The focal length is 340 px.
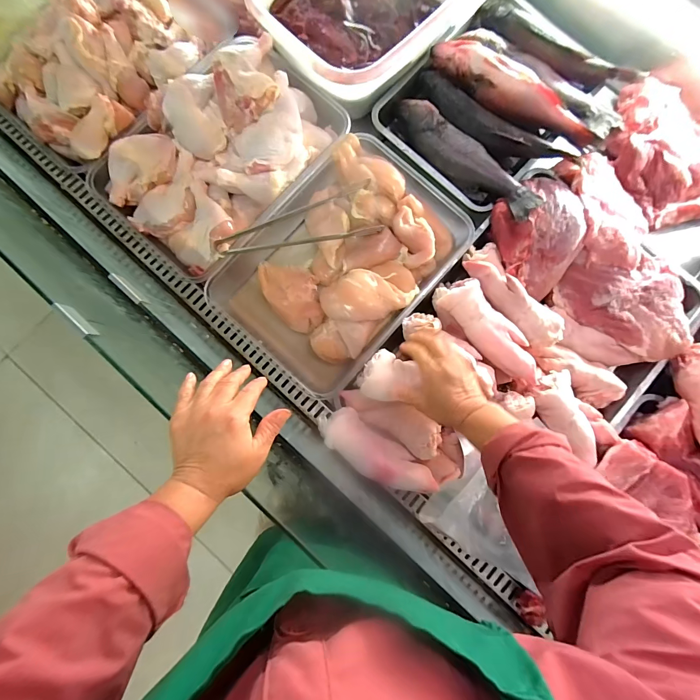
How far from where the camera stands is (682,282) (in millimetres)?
591

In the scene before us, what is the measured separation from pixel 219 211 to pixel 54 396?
45.96 inches

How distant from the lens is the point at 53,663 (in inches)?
7.81

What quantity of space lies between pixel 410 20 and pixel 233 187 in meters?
0.46

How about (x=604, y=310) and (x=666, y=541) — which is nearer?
(x=666, y=541)

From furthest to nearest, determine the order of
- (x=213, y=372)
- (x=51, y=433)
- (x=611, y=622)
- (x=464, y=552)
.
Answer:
1. (x=51, y=433)
2. (x=464, y=552)
3. (x=213, y=372)
4. (x=611, y=622)

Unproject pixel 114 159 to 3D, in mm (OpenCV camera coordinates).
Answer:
(-405, -328, 581)

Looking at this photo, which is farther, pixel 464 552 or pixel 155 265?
pixel 155 265

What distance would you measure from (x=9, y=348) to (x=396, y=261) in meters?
1.59

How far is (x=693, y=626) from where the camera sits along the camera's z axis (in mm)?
202

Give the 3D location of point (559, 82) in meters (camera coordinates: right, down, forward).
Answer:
(0.395, -0.504, 0.638)

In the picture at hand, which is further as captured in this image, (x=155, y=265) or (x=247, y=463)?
(x=155, y=265)

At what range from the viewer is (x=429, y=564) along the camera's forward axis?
413mm

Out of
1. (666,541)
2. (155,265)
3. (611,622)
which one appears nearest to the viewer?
(611,622)

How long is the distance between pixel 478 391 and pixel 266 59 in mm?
692

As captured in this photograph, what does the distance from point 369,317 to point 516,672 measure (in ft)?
1.53

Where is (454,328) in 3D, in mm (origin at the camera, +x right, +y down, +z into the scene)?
(177, -37, 576)

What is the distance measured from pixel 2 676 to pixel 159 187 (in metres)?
0.65

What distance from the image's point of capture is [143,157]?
1.954ft

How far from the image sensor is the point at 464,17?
26.02 inches

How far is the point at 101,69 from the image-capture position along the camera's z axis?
59.0cm

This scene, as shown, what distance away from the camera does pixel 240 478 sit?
12.99 inches

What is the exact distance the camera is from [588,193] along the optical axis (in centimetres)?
60.4
